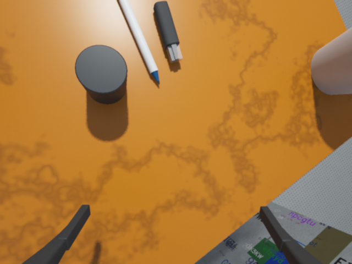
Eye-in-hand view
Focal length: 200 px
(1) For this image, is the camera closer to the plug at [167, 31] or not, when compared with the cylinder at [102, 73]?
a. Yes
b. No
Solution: b
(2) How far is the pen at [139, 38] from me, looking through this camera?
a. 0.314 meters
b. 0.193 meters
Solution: b
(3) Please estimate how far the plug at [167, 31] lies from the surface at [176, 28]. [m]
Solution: 0.022 meters
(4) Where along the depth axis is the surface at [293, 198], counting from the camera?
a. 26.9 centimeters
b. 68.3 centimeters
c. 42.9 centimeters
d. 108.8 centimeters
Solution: d
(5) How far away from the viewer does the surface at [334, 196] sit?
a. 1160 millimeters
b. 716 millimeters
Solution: a
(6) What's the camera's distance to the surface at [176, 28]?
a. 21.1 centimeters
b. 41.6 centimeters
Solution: a
